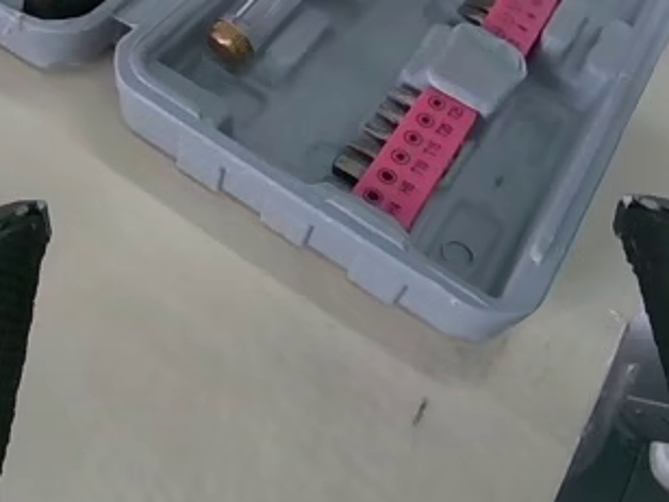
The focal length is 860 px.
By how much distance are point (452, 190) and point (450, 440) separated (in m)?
0.063

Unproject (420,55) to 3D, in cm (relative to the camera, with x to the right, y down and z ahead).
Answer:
(2.3, -5.5, 23.8)

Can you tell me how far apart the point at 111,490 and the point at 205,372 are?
0.032 meters

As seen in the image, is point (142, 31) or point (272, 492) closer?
point (272, 492)

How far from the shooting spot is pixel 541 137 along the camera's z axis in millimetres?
241

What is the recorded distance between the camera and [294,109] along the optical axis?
22.6 centimetres

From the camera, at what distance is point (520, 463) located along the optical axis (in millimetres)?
199

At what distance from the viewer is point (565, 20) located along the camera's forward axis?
0.859 feet

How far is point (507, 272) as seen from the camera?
0.695 ft

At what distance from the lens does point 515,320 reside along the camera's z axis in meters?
0.196

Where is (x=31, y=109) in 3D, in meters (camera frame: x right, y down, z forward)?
(-0.080, -0.037, 0.214)

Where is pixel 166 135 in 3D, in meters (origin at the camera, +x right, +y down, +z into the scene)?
(-0.042, -0.028, 0.206)

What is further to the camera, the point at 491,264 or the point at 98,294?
the point at 491,264

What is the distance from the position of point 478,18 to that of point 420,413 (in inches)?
4.88

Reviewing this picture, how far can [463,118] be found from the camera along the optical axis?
0.225 metres

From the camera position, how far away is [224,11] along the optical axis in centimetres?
23.0

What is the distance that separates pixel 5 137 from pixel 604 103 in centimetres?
16.3

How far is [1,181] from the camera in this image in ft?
0.661

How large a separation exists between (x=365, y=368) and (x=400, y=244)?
0.030 metres

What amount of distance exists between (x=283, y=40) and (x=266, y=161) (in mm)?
40
